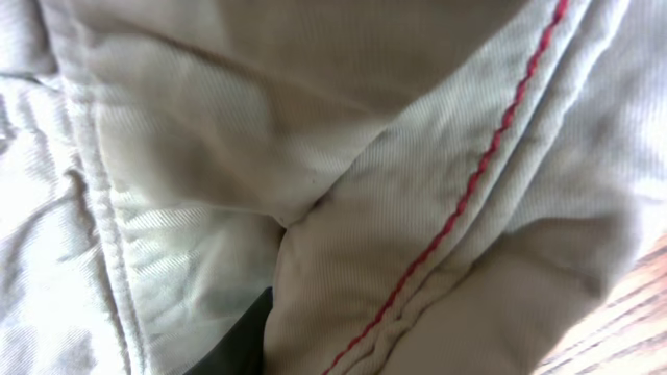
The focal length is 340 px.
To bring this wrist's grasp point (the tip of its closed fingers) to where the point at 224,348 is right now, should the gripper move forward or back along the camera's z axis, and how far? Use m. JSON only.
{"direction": "back", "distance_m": 0.033}

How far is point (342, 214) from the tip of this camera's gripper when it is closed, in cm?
2.7

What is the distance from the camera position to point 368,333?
90mm

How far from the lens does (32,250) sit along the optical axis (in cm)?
11.6

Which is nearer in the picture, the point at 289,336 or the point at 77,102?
the point at 289,336

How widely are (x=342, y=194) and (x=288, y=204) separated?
0.016 metres

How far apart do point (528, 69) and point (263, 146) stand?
73 millimetres

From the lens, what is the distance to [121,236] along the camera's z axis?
11.3cm

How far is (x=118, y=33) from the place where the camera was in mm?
100

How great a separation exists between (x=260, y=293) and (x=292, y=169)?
0.142ft

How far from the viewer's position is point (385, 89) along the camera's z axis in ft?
0.299

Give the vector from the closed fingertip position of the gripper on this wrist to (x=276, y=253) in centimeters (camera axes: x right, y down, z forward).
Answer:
(-1.8, -1.3, 1.4)

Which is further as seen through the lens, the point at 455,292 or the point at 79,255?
the point at 79,255

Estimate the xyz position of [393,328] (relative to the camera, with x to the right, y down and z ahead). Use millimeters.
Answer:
(12, 30, 71)

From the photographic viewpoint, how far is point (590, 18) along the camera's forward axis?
0.261 feet

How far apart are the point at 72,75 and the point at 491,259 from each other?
137 millimetres

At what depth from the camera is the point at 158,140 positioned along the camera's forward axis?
0.337ft

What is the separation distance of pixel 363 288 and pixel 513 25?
0.078 m

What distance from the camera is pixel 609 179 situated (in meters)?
0.089

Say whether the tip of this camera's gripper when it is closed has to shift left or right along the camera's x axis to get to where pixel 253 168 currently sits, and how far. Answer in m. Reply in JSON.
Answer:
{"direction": "left", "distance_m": 0.023}

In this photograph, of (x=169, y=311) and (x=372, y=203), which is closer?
(x=372, y=203)

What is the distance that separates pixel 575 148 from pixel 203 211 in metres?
0.111

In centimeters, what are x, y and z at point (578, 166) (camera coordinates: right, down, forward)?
(6.6, -0.6, 9.0)

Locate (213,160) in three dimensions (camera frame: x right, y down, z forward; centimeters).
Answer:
(-3.7, -0.8, 10.2)

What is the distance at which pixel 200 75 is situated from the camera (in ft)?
0.318
